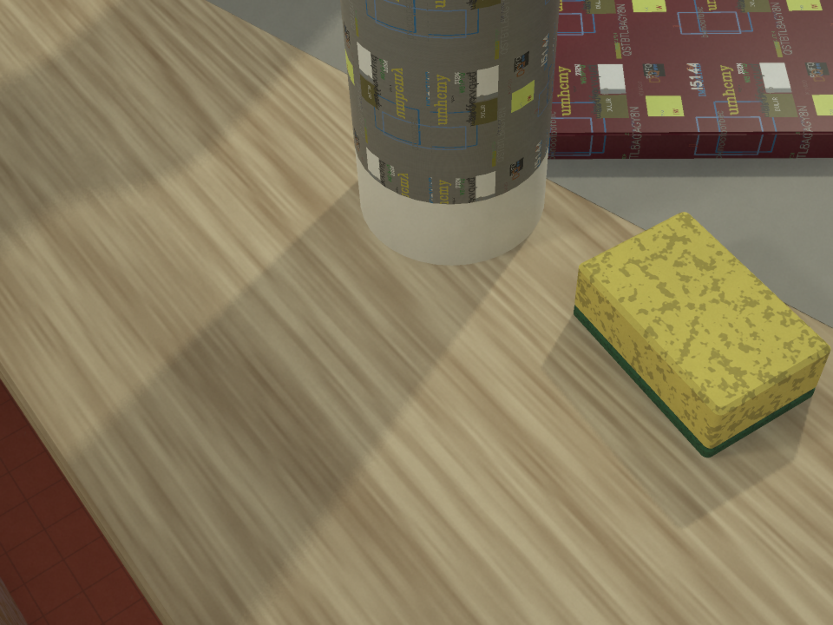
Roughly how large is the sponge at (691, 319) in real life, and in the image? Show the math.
True size ≈ 9.5 cm
Endpoints: (622, 243), (778, 415)
Apparent size = sqrt((778 - 622)^2 + (415 - 243)^2) = 232 px
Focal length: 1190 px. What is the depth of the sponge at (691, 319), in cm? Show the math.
Distance from the camera = focal length * true size / apparent size = 1190 * 9.5 / 232 = 48.7 cm
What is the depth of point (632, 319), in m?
0.477
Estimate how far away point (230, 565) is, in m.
0.451
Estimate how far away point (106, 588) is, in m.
1.300
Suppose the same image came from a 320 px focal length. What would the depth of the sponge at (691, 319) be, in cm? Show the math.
Distance from the camera = focal length * true size / apparent size = 320 * 9.5 / 232 = 13.1 cm
